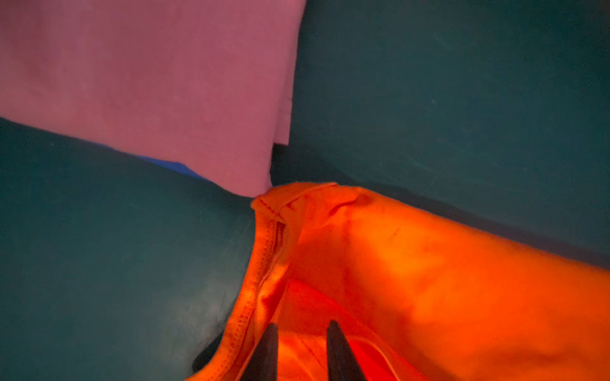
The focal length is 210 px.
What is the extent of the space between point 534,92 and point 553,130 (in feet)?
0.101

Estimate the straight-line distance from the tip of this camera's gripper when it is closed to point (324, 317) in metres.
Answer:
0.056

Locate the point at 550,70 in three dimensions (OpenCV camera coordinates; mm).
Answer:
(173, -83, 149)

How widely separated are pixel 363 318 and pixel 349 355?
86mm

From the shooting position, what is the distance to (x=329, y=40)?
0.441ft

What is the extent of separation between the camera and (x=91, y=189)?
132 mm

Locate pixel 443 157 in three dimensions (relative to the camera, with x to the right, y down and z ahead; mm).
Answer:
(99, -25, 150)

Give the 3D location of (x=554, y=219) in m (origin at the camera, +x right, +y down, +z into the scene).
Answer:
(0.192, 0.016, 0.162)

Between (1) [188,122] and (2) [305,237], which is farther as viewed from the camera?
(2) [305,237]

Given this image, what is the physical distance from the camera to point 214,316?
0.148 metres

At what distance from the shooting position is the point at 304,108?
13.8 centimetres

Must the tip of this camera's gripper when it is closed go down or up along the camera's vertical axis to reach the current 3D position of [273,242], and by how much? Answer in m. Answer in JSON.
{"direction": "up", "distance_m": 0.023}

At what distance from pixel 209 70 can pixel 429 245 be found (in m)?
0.155

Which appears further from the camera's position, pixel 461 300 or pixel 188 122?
pixel 461 300

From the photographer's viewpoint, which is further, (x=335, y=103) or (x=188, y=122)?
(x=335, y=103)

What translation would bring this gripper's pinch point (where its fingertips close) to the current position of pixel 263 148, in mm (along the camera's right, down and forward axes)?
(-17, -71, 3)

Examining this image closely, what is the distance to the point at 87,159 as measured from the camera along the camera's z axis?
0.130 metres

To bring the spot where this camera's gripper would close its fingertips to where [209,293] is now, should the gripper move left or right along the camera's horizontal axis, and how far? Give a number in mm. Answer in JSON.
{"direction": "left", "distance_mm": 63}

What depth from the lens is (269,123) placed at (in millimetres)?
96

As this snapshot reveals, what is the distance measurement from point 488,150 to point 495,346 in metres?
0.133

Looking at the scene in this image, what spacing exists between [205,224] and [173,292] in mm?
49

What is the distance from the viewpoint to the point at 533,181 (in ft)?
0.517

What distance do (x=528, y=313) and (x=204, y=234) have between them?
23.4cm

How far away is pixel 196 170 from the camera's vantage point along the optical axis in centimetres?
9.4

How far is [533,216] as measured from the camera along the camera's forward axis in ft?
0.527
